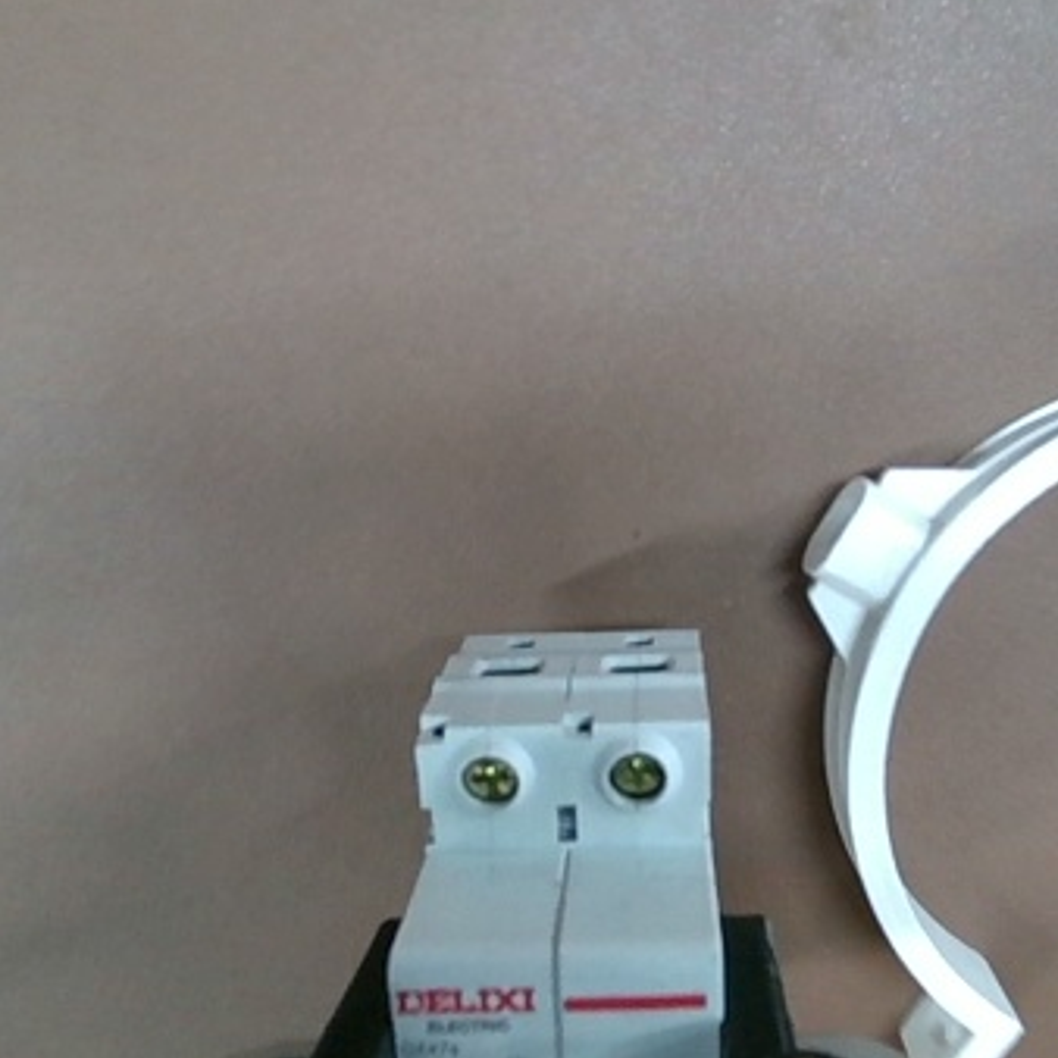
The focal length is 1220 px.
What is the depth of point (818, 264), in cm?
19.2
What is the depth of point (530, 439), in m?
0.197
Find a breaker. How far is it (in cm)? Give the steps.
Location: (558, 950)
Endpoints: (390, 964), (722, 945)
Size in pixels = sqrt((722 - 390)**2 + (964 - 945)**2) = 333 px
Real size ~ 3.7 cm
Distance from the camera = focal length * real size / size in pixels = 1220 * 3.7 / 333 = 13.6 cm
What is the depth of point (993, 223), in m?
0.191
